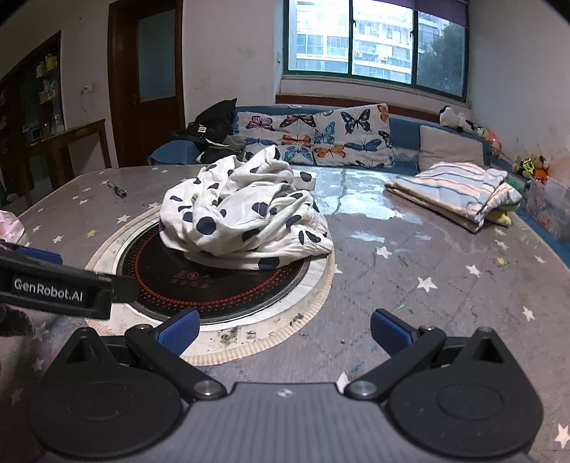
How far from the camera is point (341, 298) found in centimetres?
24.0

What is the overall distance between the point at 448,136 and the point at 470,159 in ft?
0.805

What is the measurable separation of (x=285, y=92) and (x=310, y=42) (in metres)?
0.661

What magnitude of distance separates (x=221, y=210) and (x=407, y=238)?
241 mm

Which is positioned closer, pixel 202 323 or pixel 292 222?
pixel 202 323

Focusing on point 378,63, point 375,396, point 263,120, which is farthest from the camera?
point 378,63

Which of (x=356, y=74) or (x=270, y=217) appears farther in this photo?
(x=356, y=74)

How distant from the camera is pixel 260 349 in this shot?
7.58 inches

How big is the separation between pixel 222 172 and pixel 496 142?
2.366 m

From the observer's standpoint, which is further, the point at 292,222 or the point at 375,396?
the point at 292,222

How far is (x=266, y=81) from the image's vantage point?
181.1 cm

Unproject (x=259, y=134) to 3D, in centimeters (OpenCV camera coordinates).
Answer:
(-18.2, -79.6, 176.4)

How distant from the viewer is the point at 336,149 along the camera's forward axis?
1720mm

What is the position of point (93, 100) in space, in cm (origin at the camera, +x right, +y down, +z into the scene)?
(-197.5, -151.5, 188.7)

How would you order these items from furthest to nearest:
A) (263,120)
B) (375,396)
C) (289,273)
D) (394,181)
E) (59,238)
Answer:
1. (263,120)
2. (394,181)
3. (59,238)
4. (289,273)
5. (375,396)

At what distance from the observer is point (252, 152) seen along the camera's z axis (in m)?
1.675

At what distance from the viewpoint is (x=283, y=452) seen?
39mm

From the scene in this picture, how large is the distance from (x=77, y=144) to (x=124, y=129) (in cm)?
69.9

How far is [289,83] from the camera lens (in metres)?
2.212

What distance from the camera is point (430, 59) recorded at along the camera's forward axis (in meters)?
1.953

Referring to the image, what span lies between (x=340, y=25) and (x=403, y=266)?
2.859 m

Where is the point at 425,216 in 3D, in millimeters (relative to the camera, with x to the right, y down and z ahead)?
(229, -49, 386)

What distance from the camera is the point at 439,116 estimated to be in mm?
1884
